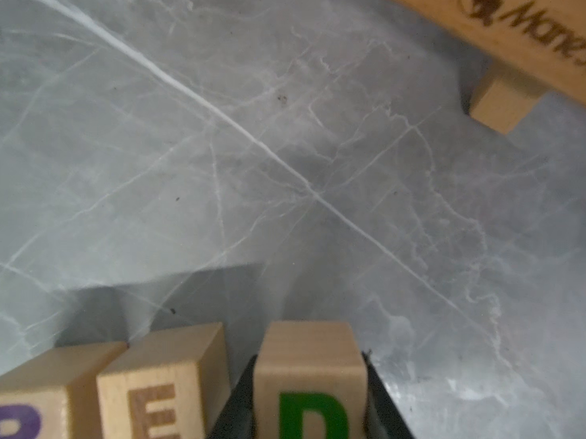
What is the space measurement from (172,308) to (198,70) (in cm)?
9.1

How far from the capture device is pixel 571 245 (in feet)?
0.369

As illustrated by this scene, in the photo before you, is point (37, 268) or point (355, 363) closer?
point (355, 363)

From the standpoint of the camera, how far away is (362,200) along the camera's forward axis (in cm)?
11.1

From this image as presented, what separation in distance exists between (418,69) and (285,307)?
0.109m

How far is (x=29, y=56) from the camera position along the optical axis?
108 millimetres

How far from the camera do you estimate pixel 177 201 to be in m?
0.109

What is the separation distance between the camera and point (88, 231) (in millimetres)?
109

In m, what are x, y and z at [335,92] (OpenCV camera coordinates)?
(0.018, -0.049, 0.111)

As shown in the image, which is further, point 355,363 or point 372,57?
point 372,57

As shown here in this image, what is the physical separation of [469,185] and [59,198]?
0.168m

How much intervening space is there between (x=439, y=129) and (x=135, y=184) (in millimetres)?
128

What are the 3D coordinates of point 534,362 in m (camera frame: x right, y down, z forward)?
(0.104, 0.058, 0.112)

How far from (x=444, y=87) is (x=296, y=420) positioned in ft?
0.416

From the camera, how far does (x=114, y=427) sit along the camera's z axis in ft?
0.268

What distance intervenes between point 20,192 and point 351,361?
0.136 m

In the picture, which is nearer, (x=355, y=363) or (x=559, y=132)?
(x=355, y=363)

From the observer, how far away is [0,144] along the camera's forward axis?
108 mm

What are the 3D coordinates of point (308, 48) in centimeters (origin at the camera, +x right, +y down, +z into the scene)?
(0.7, -6.6, 11.0)

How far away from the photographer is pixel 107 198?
4.28 inches

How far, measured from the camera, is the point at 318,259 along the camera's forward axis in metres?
0.110
